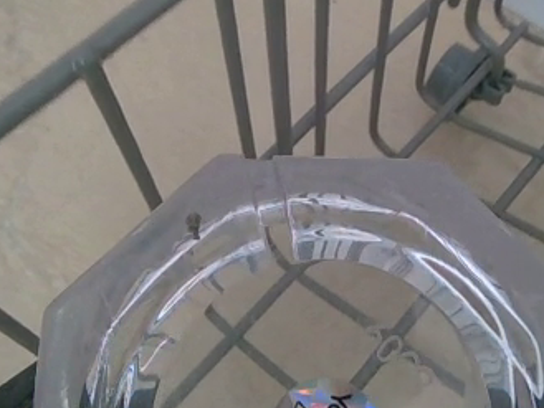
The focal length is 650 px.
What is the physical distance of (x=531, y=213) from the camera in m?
0.263

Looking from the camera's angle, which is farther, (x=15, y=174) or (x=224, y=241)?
(x=15, y=174)

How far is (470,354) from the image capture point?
0.252 ft

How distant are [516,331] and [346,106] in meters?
0.231

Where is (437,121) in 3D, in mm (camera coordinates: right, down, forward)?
(68, -34, 261)

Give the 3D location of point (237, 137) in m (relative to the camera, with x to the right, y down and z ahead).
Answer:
(-0.015, -0.030, 0.292)

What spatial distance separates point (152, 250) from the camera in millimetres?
86

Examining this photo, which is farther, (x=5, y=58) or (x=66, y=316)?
(x=5, y=58)

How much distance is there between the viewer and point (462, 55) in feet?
0.862

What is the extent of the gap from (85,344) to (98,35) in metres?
0.054

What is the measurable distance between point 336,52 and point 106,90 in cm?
21.8

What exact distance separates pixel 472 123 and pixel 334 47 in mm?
78

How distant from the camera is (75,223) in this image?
0.909ft

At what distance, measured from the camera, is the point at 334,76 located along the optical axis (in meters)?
0.307

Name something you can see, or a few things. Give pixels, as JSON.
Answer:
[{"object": "clear cup", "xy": [313, 403]}]

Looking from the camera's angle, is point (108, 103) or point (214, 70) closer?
point (108, 103)

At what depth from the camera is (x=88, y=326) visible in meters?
0.082

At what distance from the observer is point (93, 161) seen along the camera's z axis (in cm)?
29.1
